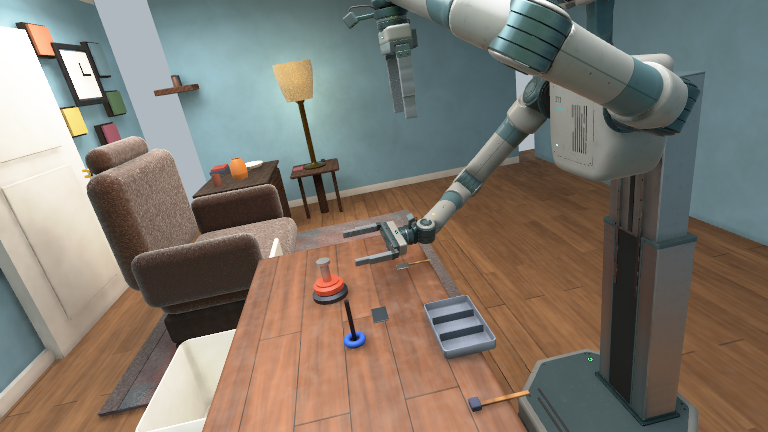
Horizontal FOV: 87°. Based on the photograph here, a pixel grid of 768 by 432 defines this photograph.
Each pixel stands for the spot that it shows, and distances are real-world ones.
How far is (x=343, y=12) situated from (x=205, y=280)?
139.56 inches

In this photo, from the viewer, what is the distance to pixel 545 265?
9.471ft

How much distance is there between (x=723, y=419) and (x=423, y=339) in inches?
57.41

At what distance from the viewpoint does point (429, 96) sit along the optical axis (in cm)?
495.6

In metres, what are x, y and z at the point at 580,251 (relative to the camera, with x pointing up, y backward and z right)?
(-0.264, -2.991, 1.462)

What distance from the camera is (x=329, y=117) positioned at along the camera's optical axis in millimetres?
4866

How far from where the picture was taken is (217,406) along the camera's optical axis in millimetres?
932

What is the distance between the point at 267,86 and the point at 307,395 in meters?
4.351

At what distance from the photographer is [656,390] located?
1.317 meters

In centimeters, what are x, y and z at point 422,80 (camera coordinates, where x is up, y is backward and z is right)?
(164.5, -488.1, 46.7)

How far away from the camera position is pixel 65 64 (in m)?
3.398

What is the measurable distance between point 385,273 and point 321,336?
356 millimetres

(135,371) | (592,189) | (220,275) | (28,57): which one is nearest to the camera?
(220,275)

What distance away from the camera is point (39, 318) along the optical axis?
264.9 centimetres

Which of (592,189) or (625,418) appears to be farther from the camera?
(592,189)

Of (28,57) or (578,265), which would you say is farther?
(28,57)

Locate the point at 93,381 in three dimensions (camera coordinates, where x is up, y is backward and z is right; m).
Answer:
(-1.017, -2.470, -1.785)

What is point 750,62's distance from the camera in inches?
100.20

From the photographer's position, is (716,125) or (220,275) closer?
(220,275)

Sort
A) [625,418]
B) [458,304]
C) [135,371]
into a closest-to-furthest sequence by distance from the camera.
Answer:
[458,304] → [625,418] → [135,371]

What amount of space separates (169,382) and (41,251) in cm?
175.2

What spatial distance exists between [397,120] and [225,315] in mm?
3318

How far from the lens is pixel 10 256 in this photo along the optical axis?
2499 mm
